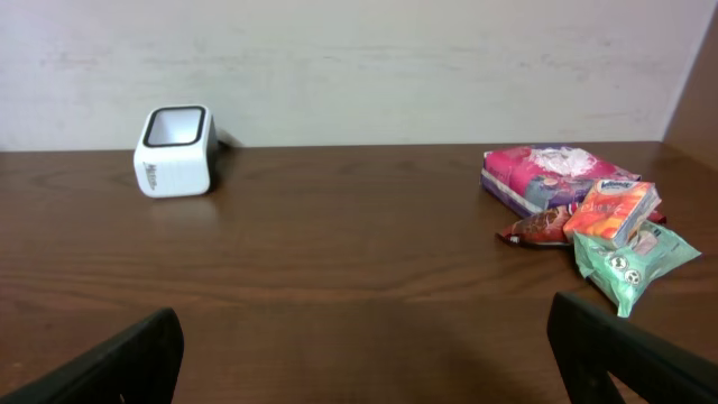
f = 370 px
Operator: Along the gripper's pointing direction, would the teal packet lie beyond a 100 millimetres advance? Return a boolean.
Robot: true
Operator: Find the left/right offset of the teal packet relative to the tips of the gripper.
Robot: 225 millimetres right
